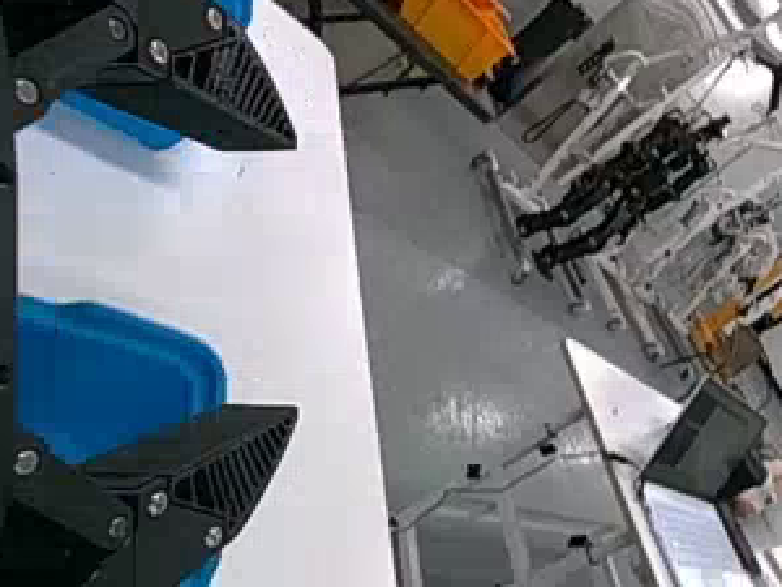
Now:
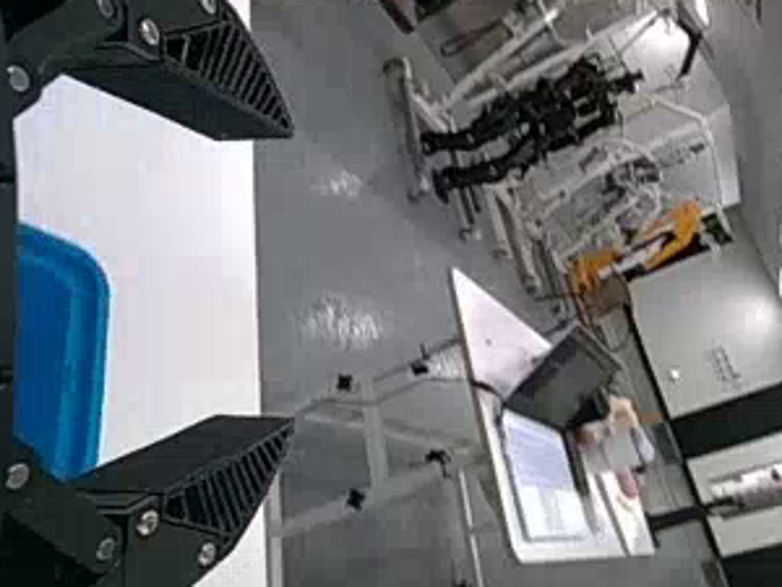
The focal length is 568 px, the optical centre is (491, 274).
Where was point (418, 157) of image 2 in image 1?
[516, 241]
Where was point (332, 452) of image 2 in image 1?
[471, 549]
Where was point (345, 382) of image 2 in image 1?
[474, 471]
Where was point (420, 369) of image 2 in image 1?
[548, 448]
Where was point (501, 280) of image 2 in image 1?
[620, 351]
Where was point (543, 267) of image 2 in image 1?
[662, 331]
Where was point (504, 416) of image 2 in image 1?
[645, 488]
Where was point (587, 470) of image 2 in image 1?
[753, 546]
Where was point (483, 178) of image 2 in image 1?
[584, 250]
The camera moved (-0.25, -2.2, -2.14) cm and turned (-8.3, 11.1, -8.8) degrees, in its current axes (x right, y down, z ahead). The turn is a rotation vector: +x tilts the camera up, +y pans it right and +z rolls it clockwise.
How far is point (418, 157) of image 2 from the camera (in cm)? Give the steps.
Same point in image 1: (516, 241)
Lens distortion: small
Corrected for the turn = (516, 241) rotated by (8.3, -11.1, 8.8) degrees = (416, 152)
Shift in y = 152 - 157 = -5 px, too small to triangulate
Depth ≈ 328.5 cm
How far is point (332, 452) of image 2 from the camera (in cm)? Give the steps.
Same point in image 1: (471, 549)
Lens distortion: small
Corrected for the turn = (471, 549) rotated by (8.3, -11.1, 8.8) degrees = (328, 446)
Shift in y = 446 - 452 = -6 px, too small to triangulate
Depth ≈ 172.1 cm
